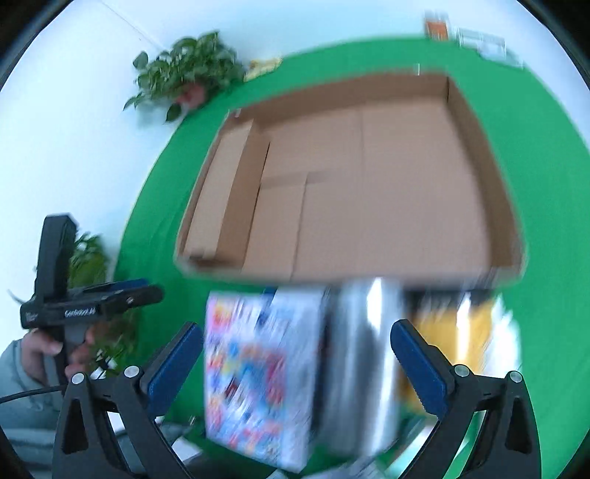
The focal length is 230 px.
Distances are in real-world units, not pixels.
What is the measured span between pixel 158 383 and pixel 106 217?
96.3 centimetres

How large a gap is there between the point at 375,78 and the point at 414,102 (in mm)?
78

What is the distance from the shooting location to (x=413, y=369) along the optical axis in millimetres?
77

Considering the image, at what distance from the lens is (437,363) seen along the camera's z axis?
0.066 meters

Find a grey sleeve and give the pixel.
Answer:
(16, 372)

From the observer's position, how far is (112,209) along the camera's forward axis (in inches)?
26.49

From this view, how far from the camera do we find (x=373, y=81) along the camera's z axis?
0.898 feet

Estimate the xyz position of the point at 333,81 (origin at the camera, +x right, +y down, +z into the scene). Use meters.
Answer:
(0.062, -0.307, 0.295)

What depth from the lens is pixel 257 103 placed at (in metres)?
0.362

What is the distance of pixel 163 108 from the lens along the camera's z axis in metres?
0.734

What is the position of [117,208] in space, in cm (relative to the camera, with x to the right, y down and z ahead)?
(-73.3, -21.4, 69.4)

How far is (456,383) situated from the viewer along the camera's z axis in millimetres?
55

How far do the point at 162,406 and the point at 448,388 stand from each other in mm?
96

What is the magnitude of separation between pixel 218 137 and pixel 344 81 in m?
0.261

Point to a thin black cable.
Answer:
(26, 394)

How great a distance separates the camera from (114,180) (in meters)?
0.654
